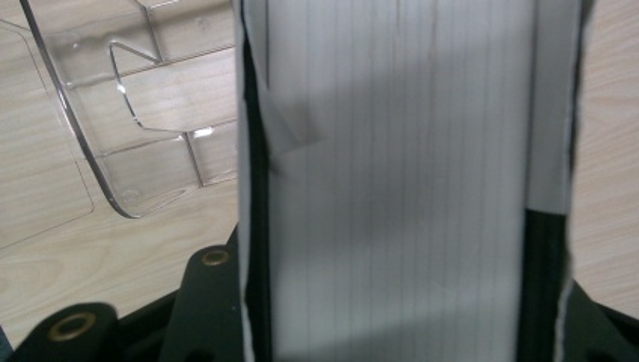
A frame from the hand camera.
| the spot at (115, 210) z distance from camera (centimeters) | 27.2 |
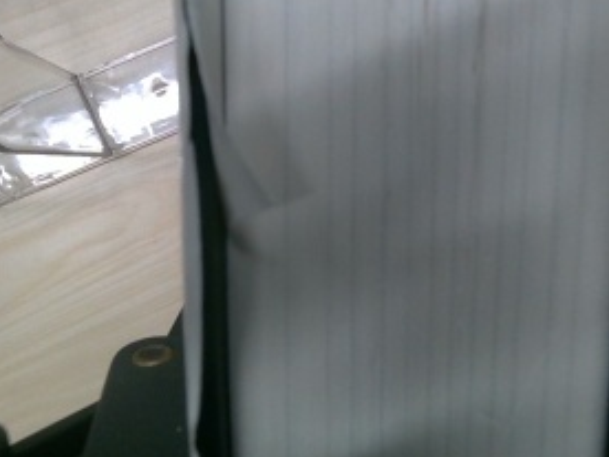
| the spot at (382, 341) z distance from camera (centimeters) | 5.9 |
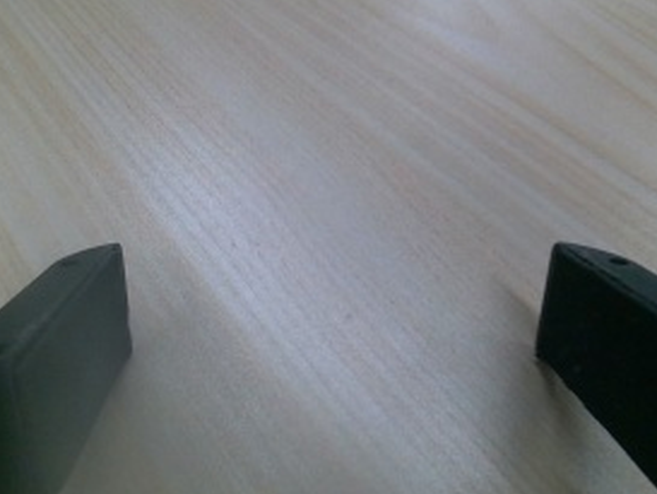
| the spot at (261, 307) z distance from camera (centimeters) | 10.7 |
